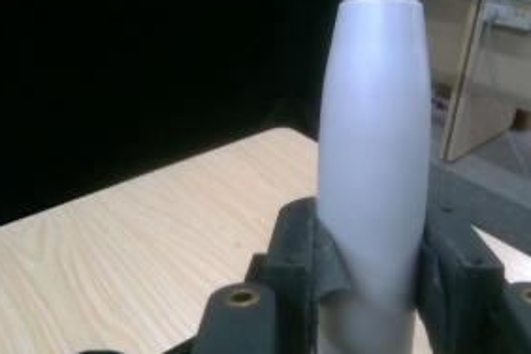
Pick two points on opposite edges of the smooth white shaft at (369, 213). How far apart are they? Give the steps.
Physical span ≈ 2.3 cm
Endpoints: (318, 211), (424, 216)
Apparent span = √((424 - 318)² + (216 - 211)²) = 106 px
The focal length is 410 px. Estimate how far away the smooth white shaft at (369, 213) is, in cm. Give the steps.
Depth = focal length × physical span / apparent span = 410 × 2.3 / 106 = 8.9 cm
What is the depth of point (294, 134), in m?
0.578
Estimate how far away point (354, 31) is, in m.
0.082
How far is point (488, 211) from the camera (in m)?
1.315
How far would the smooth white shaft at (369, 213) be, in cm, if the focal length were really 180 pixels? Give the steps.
Depth = focal length × physical span / apparent span = 180 × 2.3 / 106 = 3.9 cm
